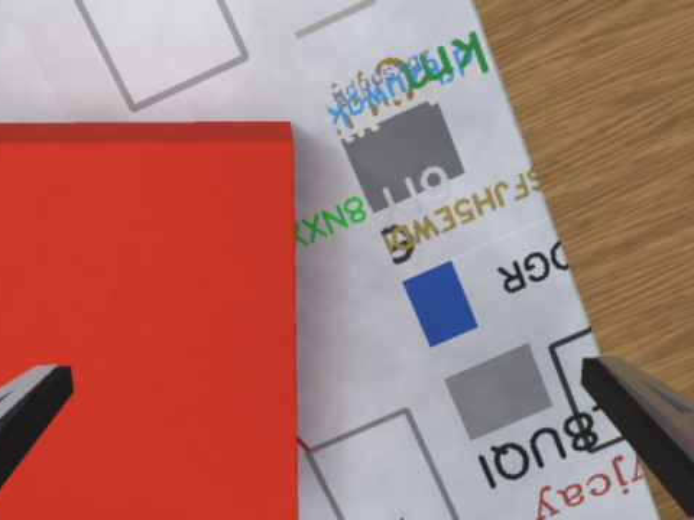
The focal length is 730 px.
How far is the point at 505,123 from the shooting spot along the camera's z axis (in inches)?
14.63

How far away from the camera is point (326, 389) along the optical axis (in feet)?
1.316

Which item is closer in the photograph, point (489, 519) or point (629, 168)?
point (489, 519)

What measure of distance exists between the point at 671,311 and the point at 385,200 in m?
0.878

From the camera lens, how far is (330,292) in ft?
1.269

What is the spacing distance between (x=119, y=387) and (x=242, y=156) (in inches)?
4.17

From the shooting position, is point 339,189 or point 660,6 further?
point 660,6

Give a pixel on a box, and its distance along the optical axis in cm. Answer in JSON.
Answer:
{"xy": [99, 292], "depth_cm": 28.0}

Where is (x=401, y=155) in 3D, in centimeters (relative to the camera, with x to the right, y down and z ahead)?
(2.7, -5.3, 37.1)

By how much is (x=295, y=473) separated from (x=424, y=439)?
12.5cm

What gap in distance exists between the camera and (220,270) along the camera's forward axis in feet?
0.927

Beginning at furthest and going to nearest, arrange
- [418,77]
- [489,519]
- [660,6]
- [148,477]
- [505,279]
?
[660,6], [489,519], [505,279], [418,77], [148,477]

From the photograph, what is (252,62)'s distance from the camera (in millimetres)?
352

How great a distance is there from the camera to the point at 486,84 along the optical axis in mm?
366

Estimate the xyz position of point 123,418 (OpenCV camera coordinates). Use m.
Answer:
(-0.091, 0.064, 0.295)

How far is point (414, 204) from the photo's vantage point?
14.89 inches

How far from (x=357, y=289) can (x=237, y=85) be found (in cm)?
12.1

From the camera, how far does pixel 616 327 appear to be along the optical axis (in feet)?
3.645
